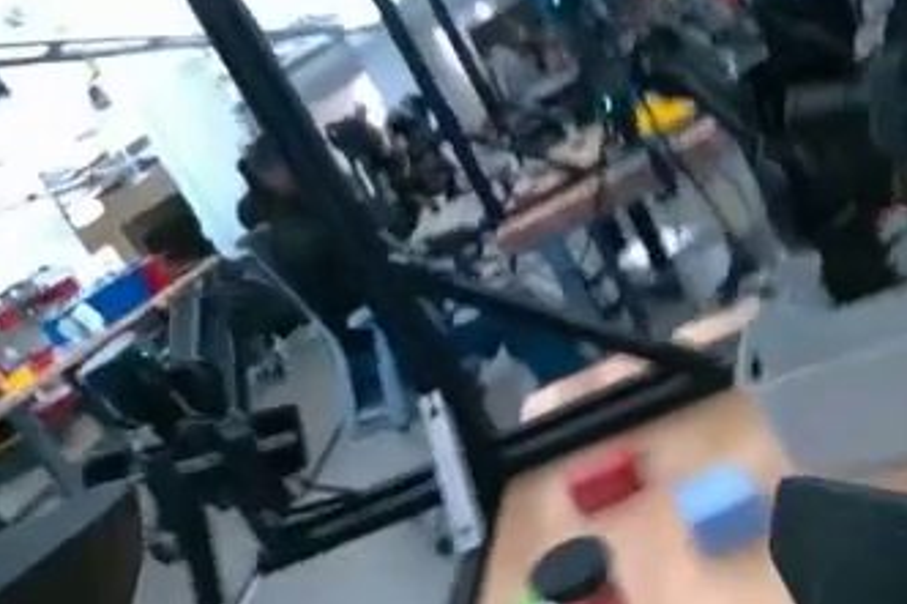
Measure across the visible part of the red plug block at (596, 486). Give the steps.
Real span ≈ 5.5 cm
Endpoints: (573, 497), (638, 468)
Span in the image = √((638 − 573)² + (497 − 468)²) = 71 px
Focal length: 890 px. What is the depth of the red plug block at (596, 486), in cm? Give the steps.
Distance = focal length × real span ÷ span in the image = 890 × 5.5 ÷ 71 = 68.9 cm
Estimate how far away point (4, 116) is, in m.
4.724
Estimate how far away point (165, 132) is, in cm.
482.8
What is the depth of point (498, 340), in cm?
255.7
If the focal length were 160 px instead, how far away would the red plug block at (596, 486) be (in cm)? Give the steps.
Distance = focal length × real span ÷ span in the image = 160 × 5.5 ÷ 71 = 12.4 cm
